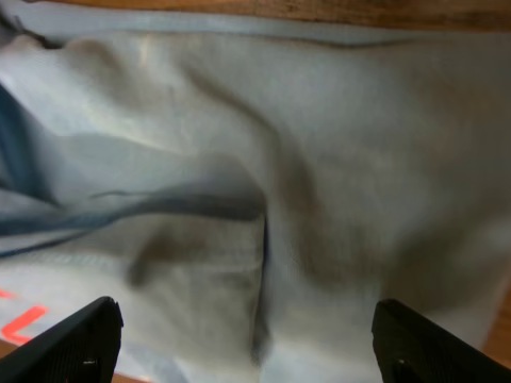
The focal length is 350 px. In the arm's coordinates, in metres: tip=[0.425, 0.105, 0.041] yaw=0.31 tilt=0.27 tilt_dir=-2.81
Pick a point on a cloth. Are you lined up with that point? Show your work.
Cloth: pixel (250, 173)
Going straight down, the gripper lands at: (274, 241)
Offset right in the image ≈ -0.011 m
Offset up in the image ≈ 0.024 m
Image right, in the arm's axes = (cos(yaw), sin(yaw)) = (cos(0.31), sin(0.31)) = (0.952, 0.305)
Image up, in the arm's axes = (-sin(yaw), cos(yaw)) = (-0.305, 0.952)
Move = offset right * image right + offset up * image up = -0.011 * (0.952, 0.305) + 0.024 * (-0.305, 0.952) = (-0.018, 0.019) m
Target = tip + move = (0.425, 0.105) + (-0.018, 0.019) = (0.407, 0.124) m
Distance to move = sqrt((-0.018)^2 + 0.019^2) = 0.026 m
Lined up (within 0.02 m)? 0.026 >= 0.02, so no
